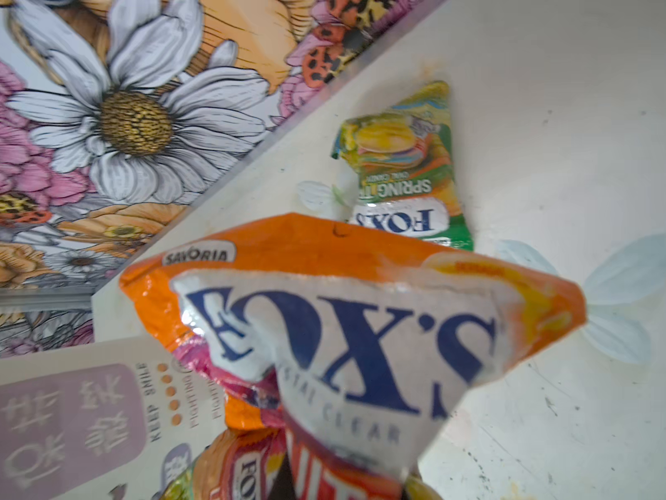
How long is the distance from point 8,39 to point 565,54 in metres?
0.46

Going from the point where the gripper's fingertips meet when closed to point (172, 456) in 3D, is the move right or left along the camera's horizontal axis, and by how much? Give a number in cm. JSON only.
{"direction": "left", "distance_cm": 13.3}

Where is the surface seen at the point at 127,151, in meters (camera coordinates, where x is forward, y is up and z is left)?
(0.388, 0.123, 0.277)

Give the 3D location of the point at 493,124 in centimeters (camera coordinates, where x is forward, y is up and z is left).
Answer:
(25.2, 10.3, -14.3)

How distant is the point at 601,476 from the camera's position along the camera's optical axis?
7.51 inches

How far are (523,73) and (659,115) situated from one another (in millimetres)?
96

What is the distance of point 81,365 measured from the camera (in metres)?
0.21

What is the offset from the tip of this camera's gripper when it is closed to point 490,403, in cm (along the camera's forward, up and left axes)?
(14.0, -6.7, -13.5)

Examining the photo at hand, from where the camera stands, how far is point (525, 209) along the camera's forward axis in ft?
0.76

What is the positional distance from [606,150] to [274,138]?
365 millimetres

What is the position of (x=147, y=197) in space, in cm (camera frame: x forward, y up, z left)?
(48.6, 8.3, 31.5)

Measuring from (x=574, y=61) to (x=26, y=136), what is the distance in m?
0.55

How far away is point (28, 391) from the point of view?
0.18m

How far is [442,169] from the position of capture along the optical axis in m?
0.24

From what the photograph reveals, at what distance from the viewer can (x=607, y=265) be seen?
0.661 feet

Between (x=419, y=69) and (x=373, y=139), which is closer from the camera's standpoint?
(x=373, y=139)

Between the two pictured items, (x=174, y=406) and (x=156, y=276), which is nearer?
(x=156, y=276)

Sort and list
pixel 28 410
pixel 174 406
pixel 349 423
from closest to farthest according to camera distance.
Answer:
pixel 349 423
pixel 28 410
pixel 174 406

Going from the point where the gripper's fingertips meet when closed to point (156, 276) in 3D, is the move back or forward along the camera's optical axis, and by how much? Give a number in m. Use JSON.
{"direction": "back", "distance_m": 0.017}

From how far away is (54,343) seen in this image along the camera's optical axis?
2.276 ft

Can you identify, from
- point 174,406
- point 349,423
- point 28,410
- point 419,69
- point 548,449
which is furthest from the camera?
point 419,69

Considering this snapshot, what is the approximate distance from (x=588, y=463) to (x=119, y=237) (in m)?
0.75

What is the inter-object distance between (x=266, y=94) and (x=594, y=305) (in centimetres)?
39.6

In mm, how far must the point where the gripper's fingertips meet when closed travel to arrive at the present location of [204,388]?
229

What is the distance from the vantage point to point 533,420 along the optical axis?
21.5 cm

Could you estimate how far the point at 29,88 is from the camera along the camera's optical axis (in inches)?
11.31

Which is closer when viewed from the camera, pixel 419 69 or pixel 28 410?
pixel 28 410
